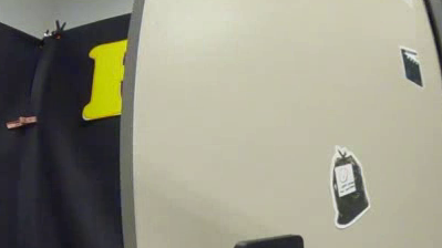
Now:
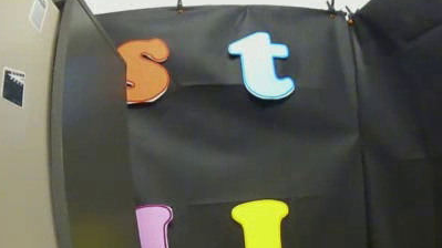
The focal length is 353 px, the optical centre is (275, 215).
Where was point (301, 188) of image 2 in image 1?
out of view
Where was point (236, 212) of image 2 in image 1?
out of view
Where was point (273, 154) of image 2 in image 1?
out of view
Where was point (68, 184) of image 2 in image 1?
out of view
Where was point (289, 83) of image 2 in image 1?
out of view
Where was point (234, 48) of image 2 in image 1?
out of view
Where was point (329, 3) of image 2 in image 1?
out of view
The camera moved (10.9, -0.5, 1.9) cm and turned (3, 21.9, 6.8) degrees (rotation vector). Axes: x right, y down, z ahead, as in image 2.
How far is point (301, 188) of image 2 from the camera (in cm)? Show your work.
In image 1: out of view, so can't triangulate
Depth ~ 36.7 cm
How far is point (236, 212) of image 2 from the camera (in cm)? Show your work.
In image 1: out of view, so can't triangulate
Depth ~ 34.9 cm
